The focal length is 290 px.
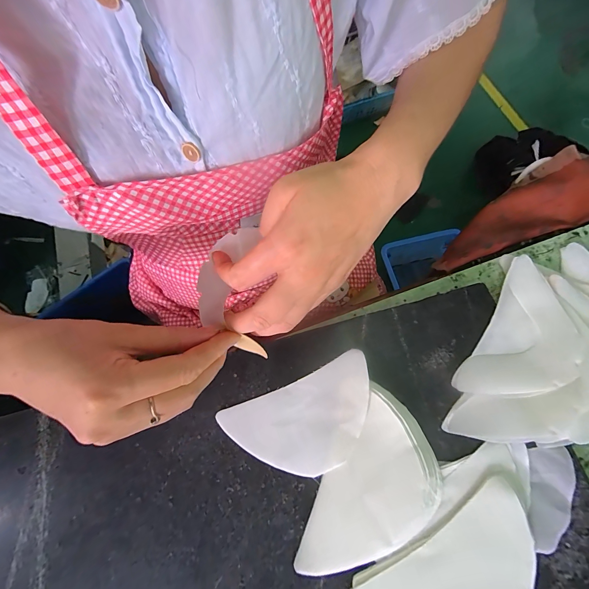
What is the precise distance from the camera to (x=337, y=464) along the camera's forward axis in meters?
0.253

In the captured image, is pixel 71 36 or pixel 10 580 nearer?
pixel 71 36

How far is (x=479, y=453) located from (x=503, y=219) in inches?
10.99

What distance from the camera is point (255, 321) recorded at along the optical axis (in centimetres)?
19.6

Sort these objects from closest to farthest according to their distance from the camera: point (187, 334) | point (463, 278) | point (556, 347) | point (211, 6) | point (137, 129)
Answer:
1. point (211, 6)
2. point (137, 129)
3. point (187, 334)
4. point (556, 347)
5. point (463, 278)

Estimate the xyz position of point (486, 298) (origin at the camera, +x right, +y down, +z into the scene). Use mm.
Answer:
(200, 4, 304)

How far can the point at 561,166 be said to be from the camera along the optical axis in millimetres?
352

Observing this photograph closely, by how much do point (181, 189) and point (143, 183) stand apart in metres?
0.024

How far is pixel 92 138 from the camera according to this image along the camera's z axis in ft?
0.525

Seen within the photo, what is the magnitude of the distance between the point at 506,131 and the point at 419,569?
5.070 feet

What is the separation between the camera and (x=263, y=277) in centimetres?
19.3

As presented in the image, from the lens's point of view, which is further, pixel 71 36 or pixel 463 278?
pixel 463 278

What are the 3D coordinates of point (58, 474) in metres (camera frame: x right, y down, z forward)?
(-0.223, 0.170, 0.277)

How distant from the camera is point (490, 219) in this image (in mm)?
372

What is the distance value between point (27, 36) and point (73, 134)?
1.60 inches

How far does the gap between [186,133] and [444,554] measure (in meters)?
0.352

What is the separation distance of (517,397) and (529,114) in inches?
72.54

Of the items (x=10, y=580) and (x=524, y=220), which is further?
(x=524, y=220)

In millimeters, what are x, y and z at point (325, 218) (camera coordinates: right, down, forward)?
(19, -48, 183)

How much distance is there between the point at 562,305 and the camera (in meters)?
0.297

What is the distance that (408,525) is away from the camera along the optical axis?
232mm

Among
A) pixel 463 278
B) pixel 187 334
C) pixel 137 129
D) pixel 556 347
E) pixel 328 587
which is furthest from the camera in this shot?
pixel 463 278

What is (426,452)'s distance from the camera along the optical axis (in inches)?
9.98
